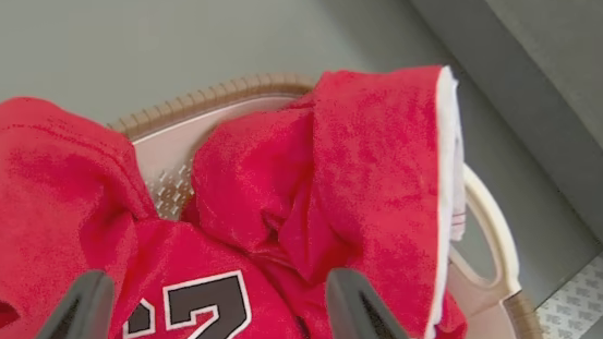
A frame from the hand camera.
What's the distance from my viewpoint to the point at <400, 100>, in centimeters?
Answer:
24.5 cm or so.
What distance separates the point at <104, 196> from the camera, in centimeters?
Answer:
Roughly 23.7 cm from the viewpoint.
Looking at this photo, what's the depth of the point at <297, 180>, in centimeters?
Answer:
Close to 26.8 cm.
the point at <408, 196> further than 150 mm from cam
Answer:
Yes.
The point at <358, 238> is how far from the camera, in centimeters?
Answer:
It's 23.9 cm away.
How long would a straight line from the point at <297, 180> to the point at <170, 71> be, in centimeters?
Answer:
Roughly 25.1 cm in a straight line.
